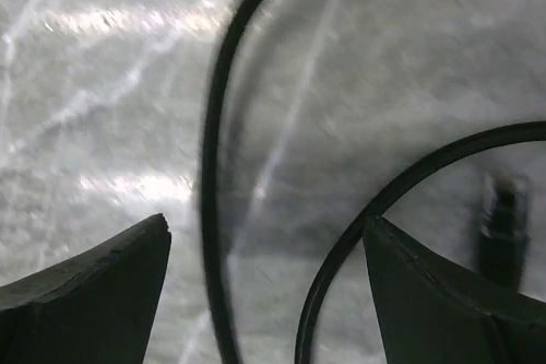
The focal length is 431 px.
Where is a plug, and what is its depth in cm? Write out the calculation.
Pixel: (501, 225)
Endpoints: (480, 228), (527, 235)
Span in the image = √((527 - 480)² + (235 - 228)²) = 48 px
Real span ≈ 1.6 cm
Distance from the camera = focal length · real span / span in the image = 431 · 1.6 / 48 = 14.4 cm
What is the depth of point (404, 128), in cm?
14.5
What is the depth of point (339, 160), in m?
0.151
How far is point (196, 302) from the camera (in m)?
0.178
